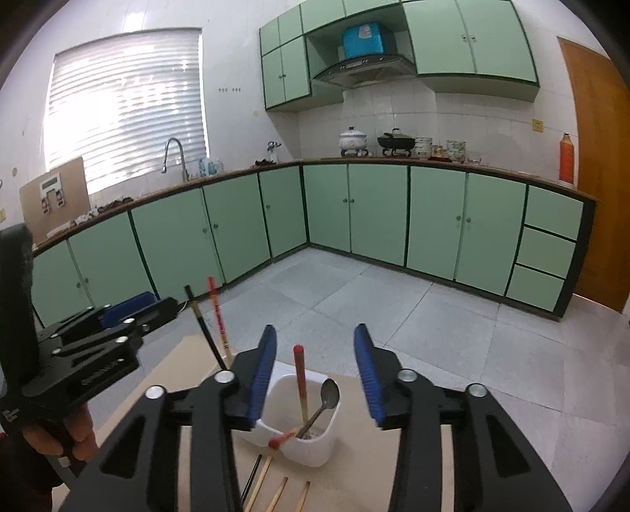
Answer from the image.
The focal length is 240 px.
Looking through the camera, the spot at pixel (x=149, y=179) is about 1.443 m away.
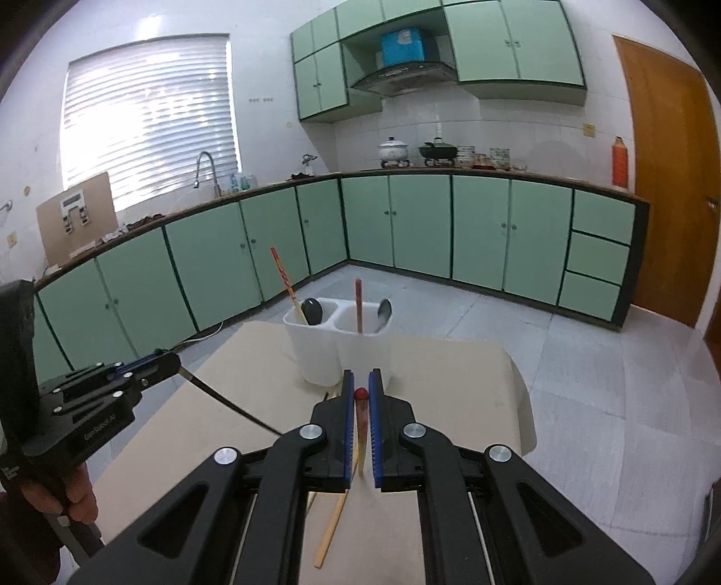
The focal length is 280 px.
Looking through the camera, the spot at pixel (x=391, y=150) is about 1.801 m away.
